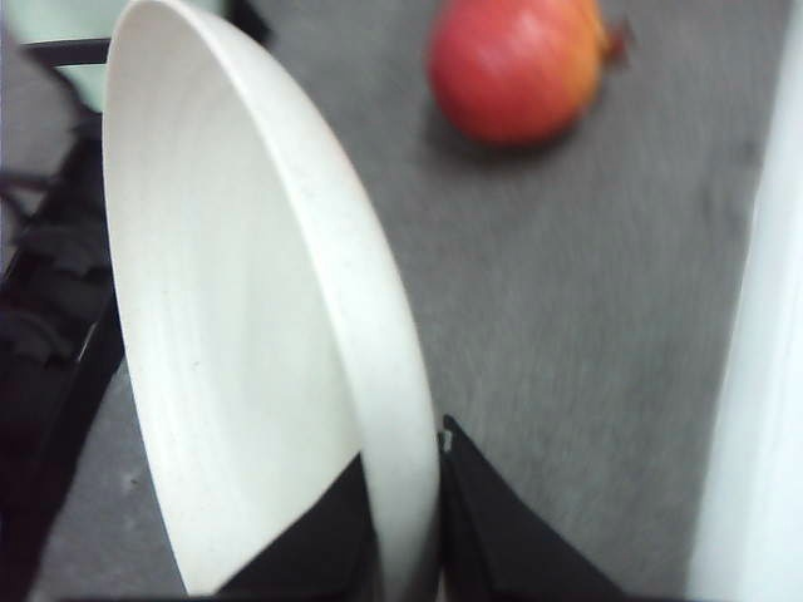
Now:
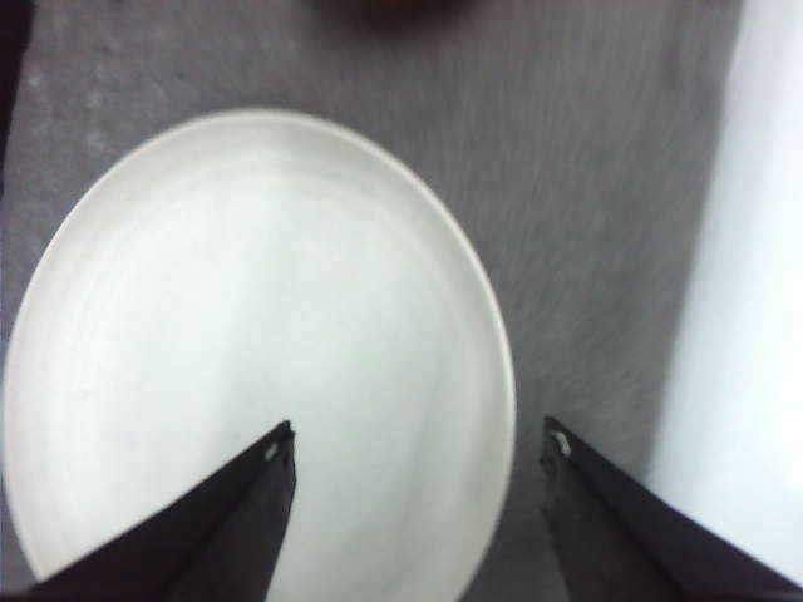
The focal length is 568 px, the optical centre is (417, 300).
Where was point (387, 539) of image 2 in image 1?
hidden
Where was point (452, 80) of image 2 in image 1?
[532, 202]
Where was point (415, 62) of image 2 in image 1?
[505, 187]
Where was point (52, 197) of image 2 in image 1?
hidden
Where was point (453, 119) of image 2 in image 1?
[530, 229]
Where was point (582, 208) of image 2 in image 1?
[630, 303]
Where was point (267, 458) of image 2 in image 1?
on the gripper
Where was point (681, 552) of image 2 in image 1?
on the gripper
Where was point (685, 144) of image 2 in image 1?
[715, 262]
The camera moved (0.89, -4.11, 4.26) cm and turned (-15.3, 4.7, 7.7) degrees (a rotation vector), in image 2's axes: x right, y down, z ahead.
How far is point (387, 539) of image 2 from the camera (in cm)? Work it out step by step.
In image 1: hidden, so can't triangulate
Estimated depth: about 19.8 cm
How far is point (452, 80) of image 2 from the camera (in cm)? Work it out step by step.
In image 1: (532, 202)
Lens distortion: small
Corrected for the turn = (532, 202) rotated by (15.3, -4.7, -7.7) degrees = (466, 24)
Shift in y = 24 - 80 = -56 px
Pixels from centre = 24 - 300 = -276 px
Depth = (focal length * move down - pixels from centre * move ahead) / shift = (568 * (-4.11) - (-276) * 4.26) / (-56) = (-2334.48 - (-1175.76)) / (-56) = -1158.72 / (-56) = 20.7 cm
